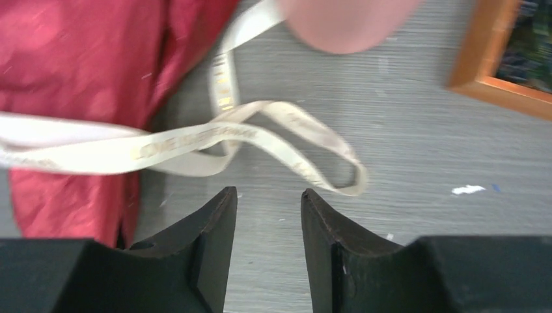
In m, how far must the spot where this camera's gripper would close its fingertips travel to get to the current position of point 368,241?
0.078

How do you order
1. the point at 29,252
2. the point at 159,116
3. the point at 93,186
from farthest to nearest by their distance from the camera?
the point at 159,116 > the point at 93,186 > the point at 29,252

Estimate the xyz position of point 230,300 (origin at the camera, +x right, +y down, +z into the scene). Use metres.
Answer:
(-0.044, 0.149, 0.298)

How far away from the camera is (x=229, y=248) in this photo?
0.400ft

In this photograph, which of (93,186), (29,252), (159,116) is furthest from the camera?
(159,116)

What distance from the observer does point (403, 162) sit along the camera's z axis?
27.7 cm

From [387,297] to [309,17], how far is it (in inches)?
9.48

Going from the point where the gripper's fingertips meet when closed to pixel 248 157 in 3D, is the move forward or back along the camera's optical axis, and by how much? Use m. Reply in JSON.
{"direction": "forward", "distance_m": 0.132}

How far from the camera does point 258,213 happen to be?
0.287m

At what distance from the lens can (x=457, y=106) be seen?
269 mm

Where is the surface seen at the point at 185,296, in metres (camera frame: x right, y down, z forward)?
(-0.020, 0.031, 0.063)

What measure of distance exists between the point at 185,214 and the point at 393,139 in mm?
222

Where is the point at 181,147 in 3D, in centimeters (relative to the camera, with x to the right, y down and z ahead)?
(-7.4, -1.1, 23.0)

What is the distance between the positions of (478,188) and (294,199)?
7.20 inches

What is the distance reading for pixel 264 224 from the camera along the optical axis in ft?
0.945

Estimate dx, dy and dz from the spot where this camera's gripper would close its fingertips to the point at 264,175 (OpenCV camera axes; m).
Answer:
(-0.005, -0.003, 0.133)

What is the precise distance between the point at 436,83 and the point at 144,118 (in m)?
0.264

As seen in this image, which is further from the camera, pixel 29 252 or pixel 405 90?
pixel 405 90

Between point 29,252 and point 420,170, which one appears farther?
point 420,170

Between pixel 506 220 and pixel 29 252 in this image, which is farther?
pixel 506 220

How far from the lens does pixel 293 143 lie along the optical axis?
27.8 cm

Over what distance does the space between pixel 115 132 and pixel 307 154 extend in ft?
0.552

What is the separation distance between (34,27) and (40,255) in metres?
0.286

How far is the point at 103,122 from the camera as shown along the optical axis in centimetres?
24.4

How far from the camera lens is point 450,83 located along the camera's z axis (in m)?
0.265

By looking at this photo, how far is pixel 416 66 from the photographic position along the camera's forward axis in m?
0.267

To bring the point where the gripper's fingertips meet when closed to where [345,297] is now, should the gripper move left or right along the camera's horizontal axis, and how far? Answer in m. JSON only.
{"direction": "right", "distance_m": 0.019}
